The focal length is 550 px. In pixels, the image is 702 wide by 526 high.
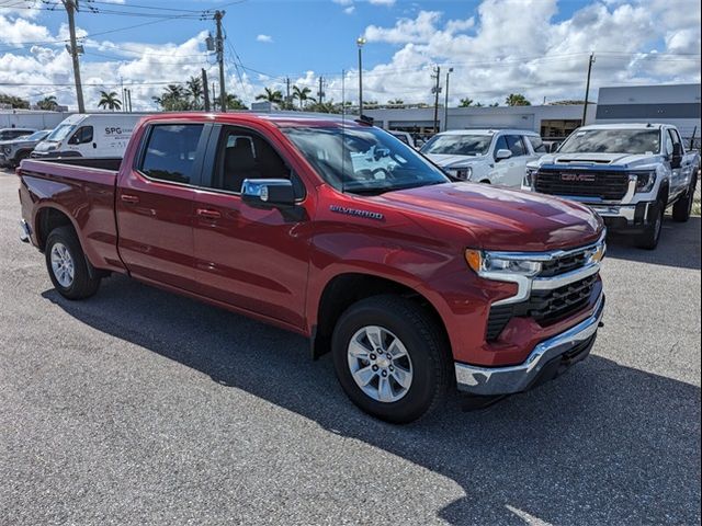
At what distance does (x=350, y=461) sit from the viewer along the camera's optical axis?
10.1 feet

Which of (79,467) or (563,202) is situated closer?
(79,467)

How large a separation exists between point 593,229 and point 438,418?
5.16 feet

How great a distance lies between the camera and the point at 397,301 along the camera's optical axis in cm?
330

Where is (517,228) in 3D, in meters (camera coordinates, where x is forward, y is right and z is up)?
(3.06, 0.93, 0.19)

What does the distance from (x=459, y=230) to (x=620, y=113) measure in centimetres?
502

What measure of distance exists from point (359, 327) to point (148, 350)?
2105 mm

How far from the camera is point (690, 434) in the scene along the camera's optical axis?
3008 millimetres

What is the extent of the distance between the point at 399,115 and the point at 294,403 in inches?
1413

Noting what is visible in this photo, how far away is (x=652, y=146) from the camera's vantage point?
9289 mm

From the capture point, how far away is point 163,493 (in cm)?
279

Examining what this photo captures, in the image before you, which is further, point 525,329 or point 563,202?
point 563,202

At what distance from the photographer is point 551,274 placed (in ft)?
10.3

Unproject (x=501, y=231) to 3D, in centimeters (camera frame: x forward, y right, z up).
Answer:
(301, 83, 17)

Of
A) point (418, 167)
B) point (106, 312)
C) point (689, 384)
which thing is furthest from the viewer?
point (106, 312)

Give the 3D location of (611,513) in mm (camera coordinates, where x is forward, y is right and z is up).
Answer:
(2627, 1246, -1198)

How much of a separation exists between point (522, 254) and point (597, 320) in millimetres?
979

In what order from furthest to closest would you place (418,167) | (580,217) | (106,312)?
(106,312) > (418,167) > (580,217)

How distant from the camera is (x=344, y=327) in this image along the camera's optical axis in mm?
3514

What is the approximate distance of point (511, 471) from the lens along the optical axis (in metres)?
2.98

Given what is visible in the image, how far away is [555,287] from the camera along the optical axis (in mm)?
3131

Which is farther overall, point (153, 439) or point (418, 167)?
point (418, 167)

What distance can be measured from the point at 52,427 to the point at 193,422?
2.80ft
